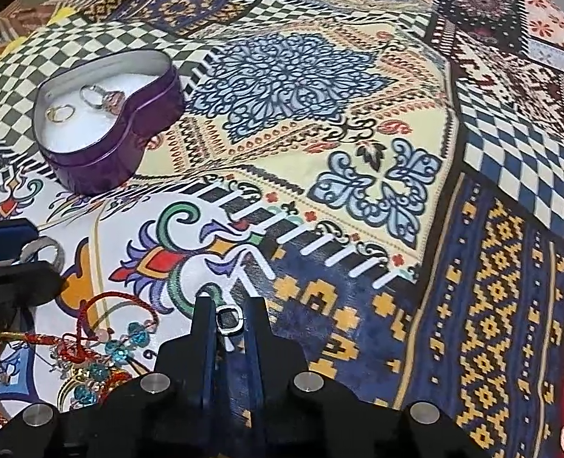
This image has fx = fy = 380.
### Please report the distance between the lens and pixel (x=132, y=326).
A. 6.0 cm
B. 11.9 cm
B.

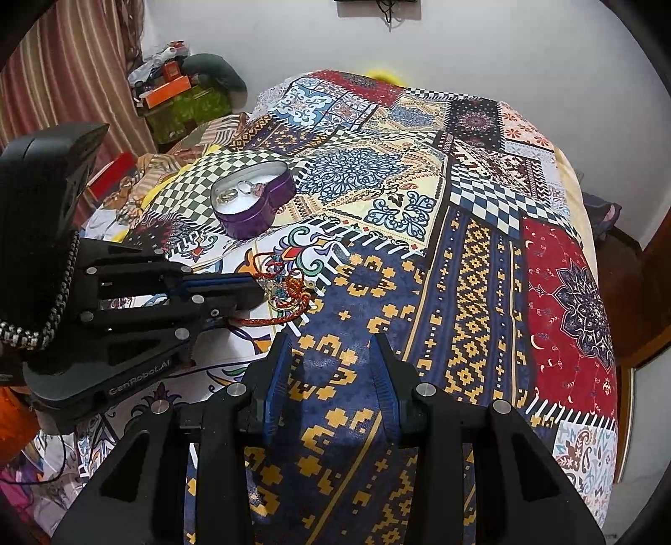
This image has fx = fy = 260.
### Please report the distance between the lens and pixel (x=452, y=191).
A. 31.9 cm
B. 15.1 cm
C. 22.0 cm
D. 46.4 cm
C.

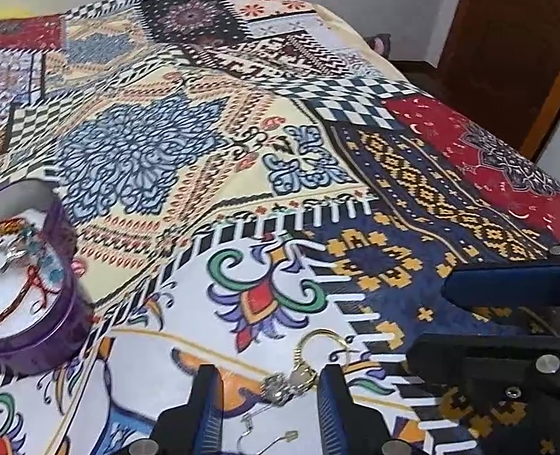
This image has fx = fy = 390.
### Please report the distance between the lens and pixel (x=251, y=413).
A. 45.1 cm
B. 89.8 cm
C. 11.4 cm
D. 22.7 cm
C.

